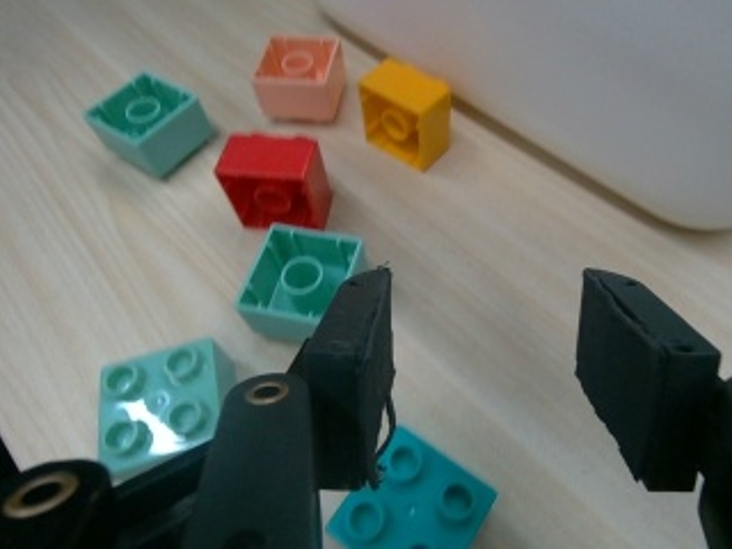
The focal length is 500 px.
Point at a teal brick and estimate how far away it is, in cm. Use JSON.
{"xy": [417, 508], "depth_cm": 12.4}
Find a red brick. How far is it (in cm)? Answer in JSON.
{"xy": [275, 179], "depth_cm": 16.5}
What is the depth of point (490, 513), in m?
0.140
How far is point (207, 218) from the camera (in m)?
0.193
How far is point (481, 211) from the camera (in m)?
0.196
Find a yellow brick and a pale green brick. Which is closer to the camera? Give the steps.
Yellow brick: pixel (403, 110), depth ≈ 18.9 cm
Pale green brick: pixel (163, 401), depth ≈ 13.6 cm
Comparison: 13.6 < 18.9
Closer to the camera: pale green brick
